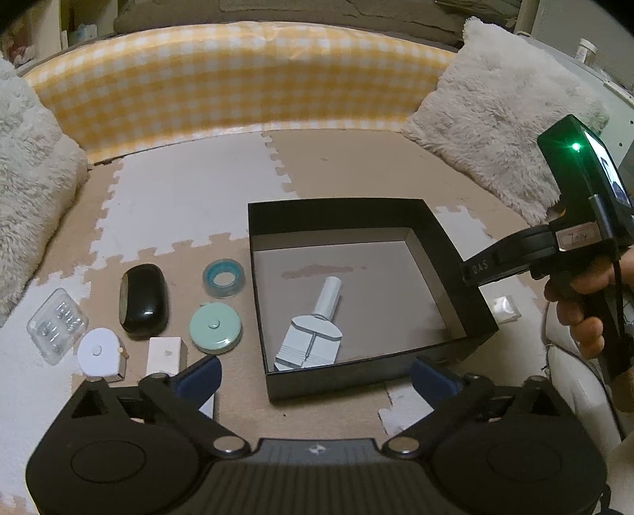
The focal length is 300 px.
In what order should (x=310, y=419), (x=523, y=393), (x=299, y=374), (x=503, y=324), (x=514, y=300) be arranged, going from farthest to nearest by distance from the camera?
1. (x=514, y=300)
2. (x=503, y=324)
3. (x=310, y=419)
4. (x=299, y=374)
5. (x=523, y=393)

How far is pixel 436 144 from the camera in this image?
1.733ft

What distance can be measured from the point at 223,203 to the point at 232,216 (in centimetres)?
3.1

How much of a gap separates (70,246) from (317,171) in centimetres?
39.5

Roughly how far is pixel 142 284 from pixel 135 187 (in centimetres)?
23.6

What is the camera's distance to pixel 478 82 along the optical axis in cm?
40.5

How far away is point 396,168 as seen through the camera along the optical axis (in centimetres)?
48.7

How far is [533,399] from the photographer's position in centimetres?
7.1

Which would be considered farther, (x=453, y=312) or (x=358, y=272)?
(x=358, y=272)

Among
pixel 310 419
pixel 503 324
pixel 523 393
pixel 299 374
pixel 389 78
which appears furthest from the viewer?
pixel 389 78

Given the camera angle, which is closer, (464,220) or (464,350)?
(464,350)

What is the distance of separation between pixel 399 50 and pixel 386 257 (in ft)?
1.44

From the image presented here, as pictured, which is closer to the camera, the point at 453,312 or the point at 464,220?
the point at 453,312

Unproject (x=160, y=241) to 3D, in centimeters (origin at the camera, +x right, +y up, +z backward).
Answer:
(-19.2, 5.9, -32.7)

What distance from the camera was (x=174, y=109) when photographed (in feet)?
1.37

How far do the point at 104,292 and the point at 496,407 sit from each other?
1.179 feet

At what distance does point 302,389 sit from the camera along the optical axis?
21.9 cm

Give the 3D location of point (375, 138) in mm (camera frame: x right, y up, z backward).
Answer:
(124, 316, -556)

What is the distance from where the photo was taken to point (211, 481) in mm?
47

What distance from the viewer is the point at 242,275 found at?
0.975 feet

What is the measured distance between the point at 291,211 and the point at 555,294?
253 millimetres

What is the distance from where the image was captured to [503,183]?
46.4 cm

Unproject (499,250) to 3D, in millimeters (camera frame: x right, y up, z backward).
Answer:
(123, 26, -169)
